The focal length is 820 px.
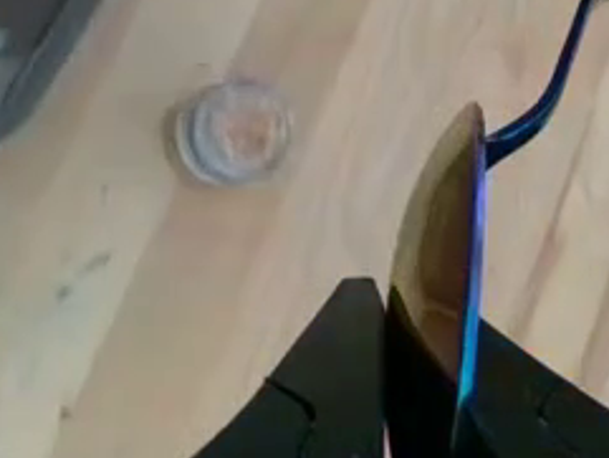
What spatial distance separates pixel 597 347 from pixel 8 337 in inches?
11.58

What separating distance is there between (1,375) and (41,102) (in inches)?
4.32

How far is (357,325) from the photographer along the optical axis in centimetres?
9.0

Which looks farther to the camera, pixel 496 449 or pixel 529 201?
pixel 529 201

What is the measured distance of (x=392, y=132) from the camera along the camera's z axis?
0.390 metres

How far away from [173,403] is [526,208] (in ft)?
0.657

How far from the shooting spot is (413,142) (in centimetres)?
39.4

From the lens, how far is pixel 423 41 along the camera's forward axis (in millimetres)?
395

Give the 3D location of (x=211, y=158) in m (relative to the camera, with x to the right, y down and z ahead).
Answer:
(-0.035, -0.027, 0.305)

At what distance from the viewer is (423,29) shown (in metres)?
0.395

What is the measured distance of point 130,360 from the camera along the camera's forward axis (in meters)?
0.347

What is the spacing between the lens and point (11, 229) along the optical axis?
327 millimetres

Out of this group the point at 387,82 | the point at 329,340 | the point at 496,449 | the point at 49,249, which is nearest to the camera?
the point at 496,449

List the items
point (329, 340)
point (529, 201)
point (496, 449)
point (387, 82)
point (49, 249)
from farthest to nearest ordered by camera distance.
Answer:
point (529, 201) > point (387, 82) > point (49, 249) > point (329, 340) > point (496, 449)

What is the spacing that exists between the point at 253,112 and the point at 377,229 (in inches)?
4.28

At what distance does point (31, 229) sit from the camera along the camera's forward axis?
1.082 ft

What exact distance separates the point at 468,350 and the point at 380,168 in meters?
0.311

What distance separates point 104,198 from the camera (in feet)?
1.116

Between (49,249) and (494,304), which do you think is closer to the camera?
(49,249)

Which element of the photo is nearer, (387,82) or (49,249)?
(49,249)

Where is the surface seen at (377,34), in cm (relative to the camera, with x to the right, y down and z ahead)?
(3.5, -9.3, 38.5)

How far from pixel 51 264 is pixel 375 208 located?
14.8 cm

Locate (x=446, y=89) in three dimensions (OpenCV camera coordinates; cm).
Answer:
(7.0, -6.9, 40.0)
